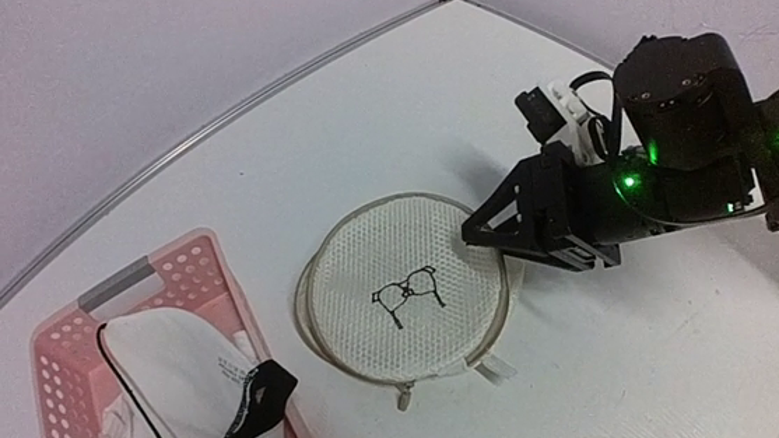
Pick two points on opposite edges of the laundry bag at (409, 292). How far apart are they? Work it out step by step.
True size ≈ 16.9 cm
Edge pixels: (325, 238), (493, 346)
Apparent size = √((493 − 325)² + (346 − 238)²) = 200 px
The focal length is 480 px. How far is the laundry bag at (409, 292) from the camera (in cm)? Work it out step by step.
Depth = focal length × true size / apparent size = 480 × 16.9 / 200 = 40.6 cm
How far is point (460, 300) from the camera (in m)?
0.38
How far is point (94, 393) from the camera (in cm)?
36.9
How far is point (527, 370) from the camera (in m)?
0.38
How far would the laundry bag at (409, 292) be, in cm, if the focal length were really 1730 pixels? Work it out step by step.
Depth = focal length × true size / apparent size = 1730 × 16.9 / 200 = 146.2 cm
